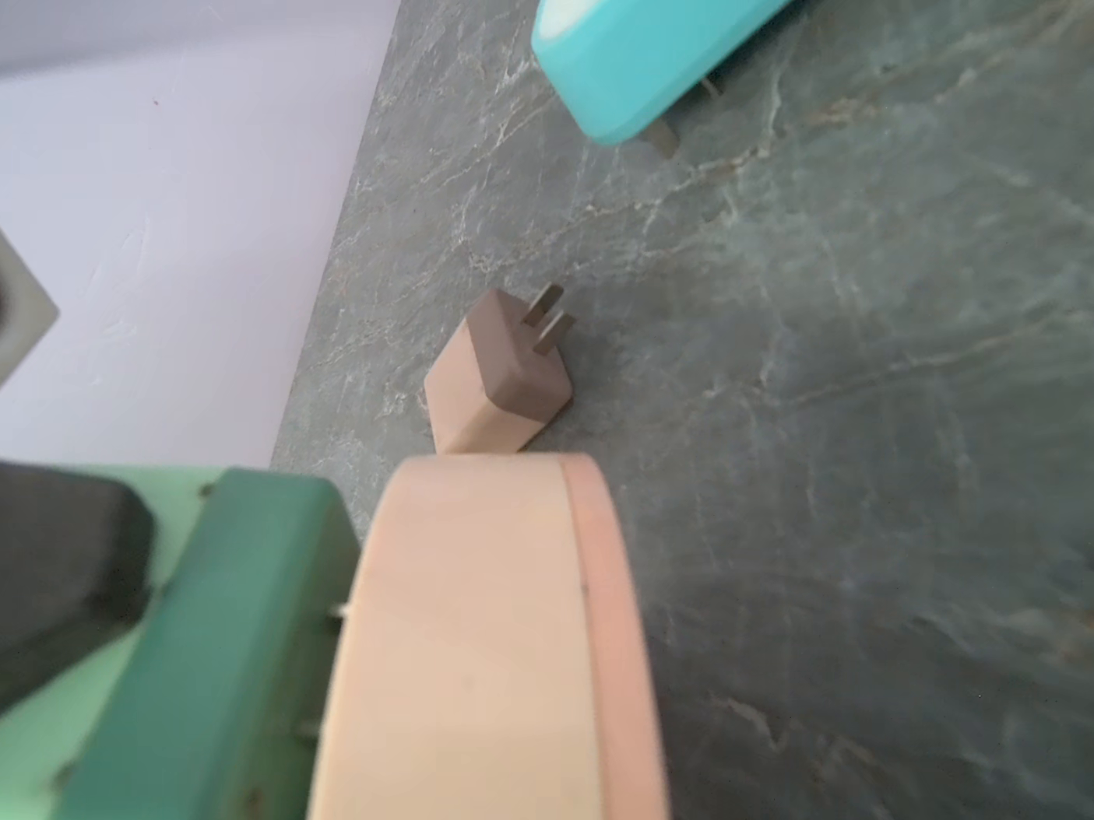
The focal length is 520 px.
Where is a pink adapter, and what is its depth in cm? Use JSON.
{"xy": [500, 373], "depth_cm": 14.0}
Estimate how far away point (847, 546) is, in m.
0.10
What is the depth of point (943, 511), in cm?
8.7
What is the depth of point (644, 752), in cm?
5.4
